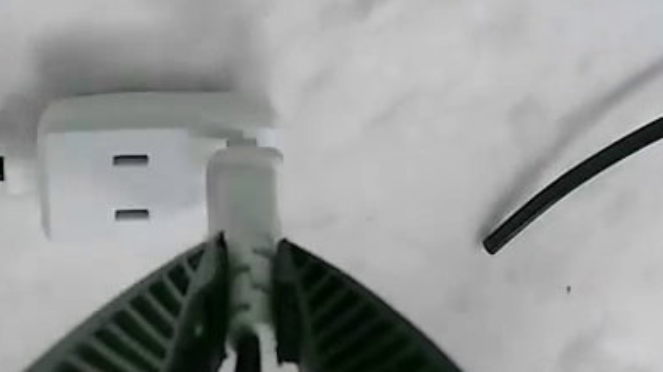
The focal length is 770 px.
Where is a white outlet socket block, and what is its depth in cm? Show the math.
Pixel: (122, 157)
Opposite edges: (149, 92), (160, 218)
Size in pixels = sqrt((160 - 149)^2 + (218 - 92)^2) = 126 px
Real size ≈ 2.9 cm
Depth = focal length * real size / size in pixels = 770 * 2.9 / 126 = 17.7 cm
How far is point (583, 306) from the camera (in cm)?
21.5
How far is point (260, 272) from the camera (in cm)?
12.6
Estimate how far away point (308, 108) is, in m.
0.177
